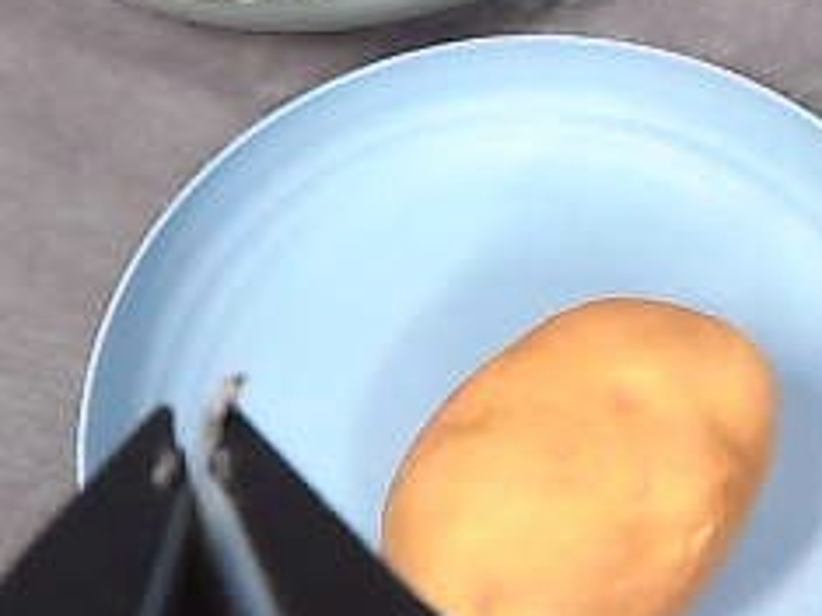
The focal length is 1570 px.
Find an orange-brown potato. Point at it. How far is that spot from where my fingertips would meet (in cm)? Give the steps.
Where the fingertips would meet: pixel (194, 446), depth ≈ 13.4 cm
Orange-brown potato: pixel (568, 498), depth ≈ 29.8 cm
Ahead = object depth − fingertip depth = 29.8 − 13.4 = 16.4 cm
Right of the fingertips ≈ 7.0 cm
Down from the fingertips ≈ 4.1 cm
Straight-line distance = √(ahead² + right² + down²) = √(16.4² + 7.0² + 4.1²) = 18.3 cm
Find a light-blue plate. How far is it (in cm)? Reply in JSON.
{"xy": [459, 190], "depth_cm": 40.0}
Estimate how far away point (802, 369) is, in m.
0.355
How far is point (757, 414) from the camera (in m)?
0.310
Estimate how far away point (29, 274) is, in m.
0.427
